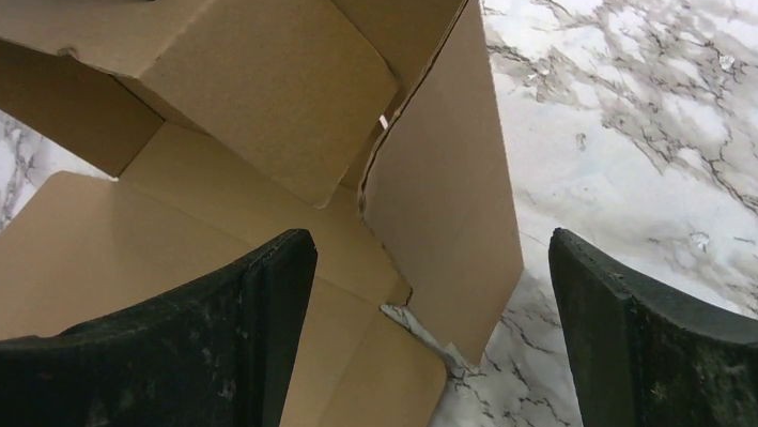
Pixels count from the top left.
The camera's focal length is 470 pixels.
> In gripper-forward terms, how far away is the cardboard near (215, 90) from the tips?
0.6 inches ahead.
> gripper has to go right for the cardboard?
no
